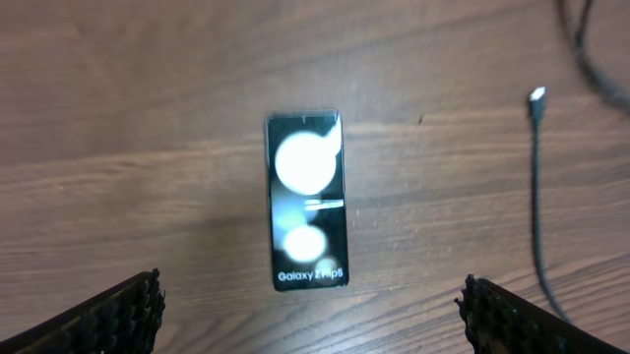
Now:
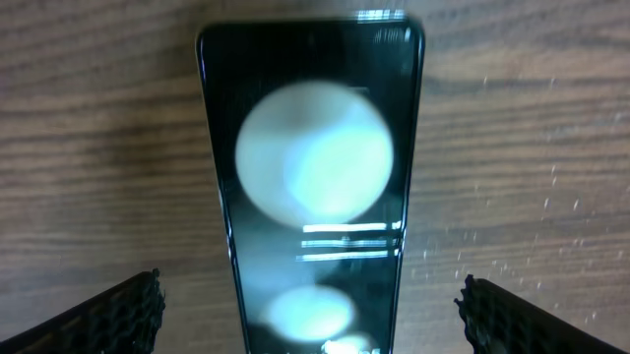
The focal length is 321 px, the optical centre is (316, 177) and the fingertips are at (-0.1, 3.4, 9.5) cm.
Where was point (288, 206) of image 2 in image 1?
[295, 183]
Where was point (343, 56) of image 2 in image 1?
[314, 125]
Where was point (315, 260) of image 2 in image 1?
[307, 210]
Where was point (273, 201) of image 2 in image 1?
[288, 181]
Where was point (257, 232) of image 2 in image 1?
[281, 195]
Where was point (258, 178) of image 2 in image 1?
[283, 170]
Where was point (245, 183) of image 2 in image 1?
[278, 173]
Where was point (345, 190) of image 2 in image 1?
[318, 175]
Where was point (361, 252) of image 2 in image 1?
[327, 205]
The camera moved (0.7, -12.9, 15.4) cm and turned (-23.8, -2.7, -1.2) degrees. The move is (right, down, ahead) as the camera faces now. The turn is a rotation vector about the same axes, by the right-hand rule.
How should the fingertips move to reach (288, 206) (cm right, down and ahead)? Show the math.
Match in image 1: (295, 183)
Lens distortion: small
With the camera's turn undone = (295, 183) rotated by (23.8, 2.7, 1.2) degrees = (311, 42)
Shift in y = 42 - 206 = -164 px
Pixels from centre = 42 - 177 = -135 px
Depth = (focal length * move down - pixels from centre * move ahead) / shift = (321 * (-12.9) - (-135) * 15.4) / (-164) = (-4140.9 - (-2079)) / (-164) = -2061.9 / (-164) = 12.6 cm
Right of the camera = (x - centre x) * depth / focal length = (288 - 316) * 12.6 / 321 = -1.1 cm
Down from the camera = (y - centre y) * depth / focal length = (206 - 177) * 12.6 / 321 = 1.1 cm
Offset = (right, down, depth) - fingertips = (-1.1, 1.1, 12.6) - (-0.1, 3.4, 9.5) = (-1.0, -2.3, 3.1) cm
Between the fingers? no
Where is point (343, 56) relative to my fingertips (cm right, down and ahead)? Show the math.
Match in image 1: (314, 125)
Lens distortion: small
With the camera's turn undone = (314, 125) rotated by (23.8, 2.7, 1.2) degrees = (333, -31)
Shift in y = -31 - 56 = -87 px
Pixels from centre = -31 - 177 = -208 px
Depth = (focal length * move down - pixels from centre * move ahead) / shift = (321 * (-12.9) - (-208) * 15.4) / (-87) = (-4140.9 - (-3203.2)) / (-87) = -937.7 / (-87) = 10.8 cm
Right of the camera = (x - centre x) * depth / focal length = (343 - 316) * 10.8 / 321 = 0.9 cm
Down from the camera = (y - centre y) * depth / focal length = (56 - 177) * 10.8 / 321 = -4.1 cm
Offset = (right, down, depth) - fingertips = (0.9, -4.1, 10.8) - (-0.1, 3.4, 9.5) = (1.0, -7.5, 1.3) cm
Between the fingers? no
